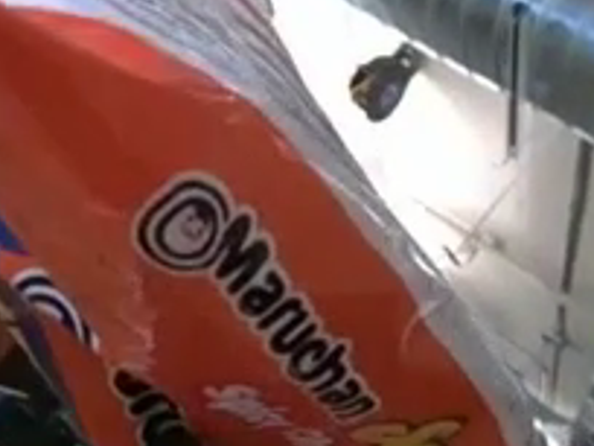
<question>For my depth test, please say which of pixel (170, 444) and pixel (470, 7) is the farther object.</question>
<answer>Pixel (470, 7).</answer>
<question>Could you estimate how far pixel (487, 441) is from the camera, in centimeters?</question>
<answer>10.2 centimeters.</answer>
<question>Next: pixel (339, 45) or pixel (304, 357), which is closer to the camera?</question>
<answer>Pixel (304, 357).</answer>
